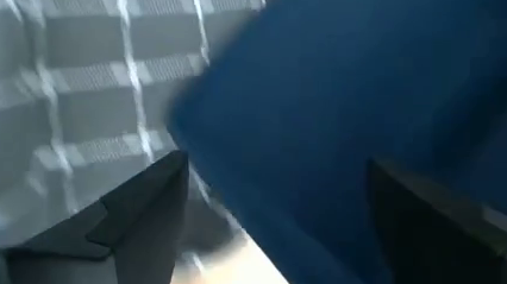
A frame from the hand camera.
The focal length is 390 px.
To center the gripper's aim on the towel at [41, 42], which vertical direction in the camera picture? Answer: up
Along the approach axis only, how far from the fingertips to the towel at [41, 42] in cm? Number only. Answer: 7.5
Need to know: does aligning with the towel at [41, 42] require a leftward move of the jaws? Answer: Yes.
